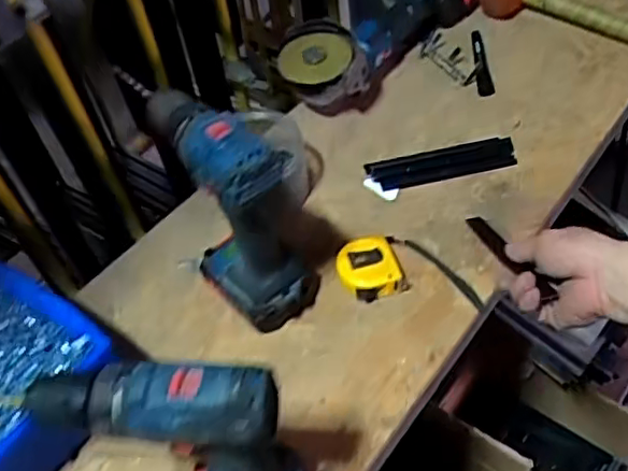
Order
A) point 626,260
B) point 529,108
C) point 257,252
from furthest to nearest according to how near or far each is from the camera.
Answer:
point 529,108 > point 257,252 > point 626,260

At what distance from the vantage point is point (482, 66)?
0.866 metres

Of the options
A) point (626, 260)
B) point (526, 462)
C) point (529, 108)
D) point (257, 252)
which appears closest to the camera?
point (626, 260)

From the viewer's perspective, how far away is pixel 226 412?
0.379 meters

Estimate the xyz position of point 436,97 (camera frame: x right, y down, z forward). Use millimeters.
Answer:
(163, -183, 859)

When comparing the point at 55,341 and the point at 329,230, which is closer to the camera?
the point at 55,341

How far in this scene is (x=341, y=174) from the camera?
0.797 m

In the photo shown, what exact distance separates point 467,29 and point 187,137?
547mm

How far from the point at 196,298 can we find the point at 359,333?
0.610ft

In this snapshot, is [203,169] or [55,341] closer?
[203,169]

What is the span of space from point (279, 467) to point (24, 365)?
0.267m

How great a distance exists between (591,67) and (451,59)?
7.58 inches

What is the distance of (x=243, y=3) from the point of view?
7.696 feet

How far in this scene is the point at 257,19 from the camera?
8.126 feet

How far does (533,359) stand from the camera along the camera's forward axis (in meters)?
1.088

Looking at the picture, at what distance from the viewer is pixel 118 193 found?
3.458 ft

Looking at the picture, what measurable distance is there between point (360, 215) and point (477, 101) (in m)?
0.242

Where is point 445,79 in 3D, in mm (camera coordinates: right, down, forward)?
(183, -216, 897)

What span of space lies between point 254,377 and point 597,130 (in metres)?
0.605

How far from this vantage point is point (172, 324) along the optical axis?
68.7cm

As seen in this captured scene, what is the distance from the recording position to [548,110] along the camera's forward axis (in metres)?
0.828

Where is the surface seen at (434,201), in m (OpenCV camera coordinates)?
(0.143, -0.040, 0.758)

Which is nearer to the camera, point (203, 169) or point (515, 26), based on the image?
point (203, 169)
